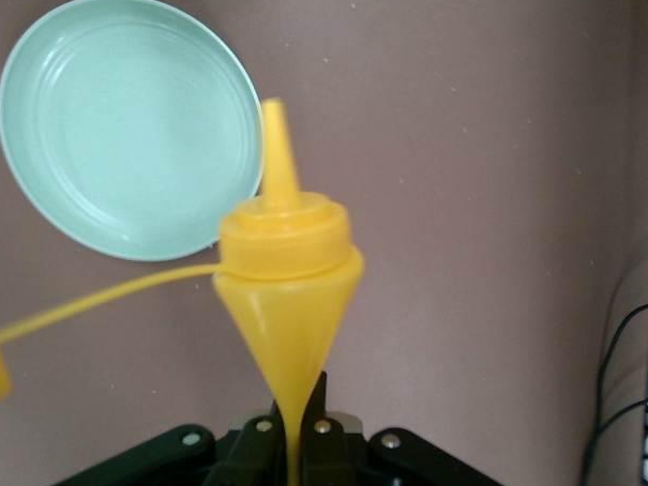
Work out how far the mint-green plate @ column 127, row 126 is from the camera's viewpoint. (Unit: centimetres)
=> 34.2 cm
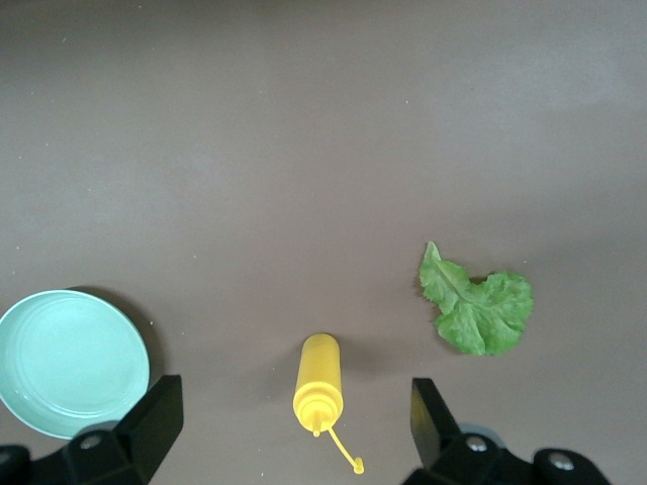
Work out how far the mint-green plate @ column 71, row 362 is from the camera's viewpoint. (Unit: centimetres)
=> 50.6 cm
